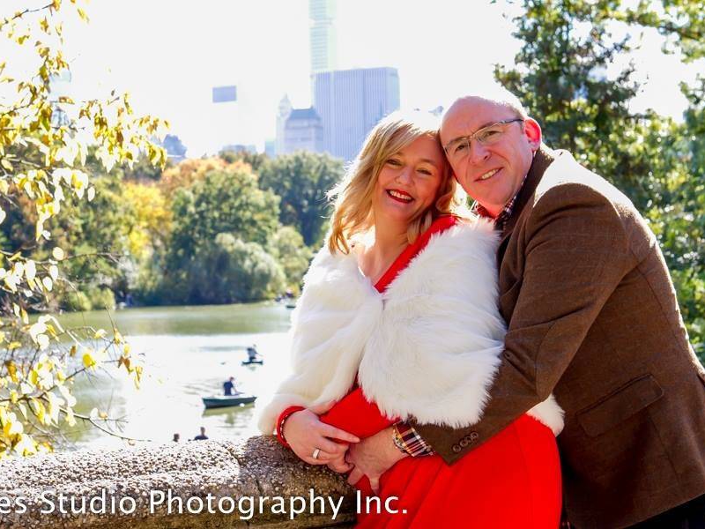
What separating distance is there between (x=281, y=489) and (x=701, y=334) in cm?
775

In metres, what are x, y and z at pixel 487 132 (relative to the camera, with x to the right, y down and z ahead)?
(0.31, -0.31, 2.22)

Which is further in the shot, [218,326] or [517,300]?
[218,326]

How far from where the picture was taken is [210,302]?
4971 cm

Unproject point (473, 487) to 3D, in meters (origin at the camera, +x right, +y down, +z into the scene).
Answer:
(0.25, 0.45, 1.95)

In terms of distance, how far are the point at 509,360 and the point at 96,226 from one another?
2840 cm

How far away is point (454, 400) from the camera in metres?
1.96

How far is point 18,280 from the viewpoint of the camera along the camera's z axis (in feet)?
11.6

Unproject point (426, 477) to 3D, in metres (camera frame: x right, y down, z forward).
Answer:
(0.16, 0.45, 2.01)

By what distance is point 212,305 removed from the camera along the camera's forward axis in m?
49.2

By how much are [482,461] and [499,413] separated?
0.37ft

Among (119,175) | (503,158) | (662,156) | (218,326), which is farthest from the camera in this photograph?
(218,326)

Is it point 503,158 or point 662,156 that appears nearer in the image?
point 503,158

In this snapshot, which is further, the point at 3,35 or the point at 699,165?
the point at 699,165

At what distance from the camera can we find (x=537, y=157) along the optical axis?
225cm

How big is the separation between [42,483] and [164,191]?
5665cm

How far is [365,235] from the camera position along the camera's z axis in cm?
257

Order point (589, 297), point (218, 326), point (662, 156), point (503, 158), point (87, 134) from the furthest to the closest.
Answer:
1. point (218, 326)
2. point (662, 156)
3. point (87, 134)
4. point (503, 158)
5. point (589, 297)

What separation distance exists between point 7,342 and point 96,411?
561mm

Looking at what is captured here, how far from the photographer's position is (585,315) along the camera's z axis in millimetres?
1875

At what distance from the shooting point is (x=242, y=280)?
164 ft

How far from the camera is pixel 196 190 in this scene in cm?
5643

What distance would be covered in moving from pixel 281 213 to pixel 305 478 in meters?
71.9
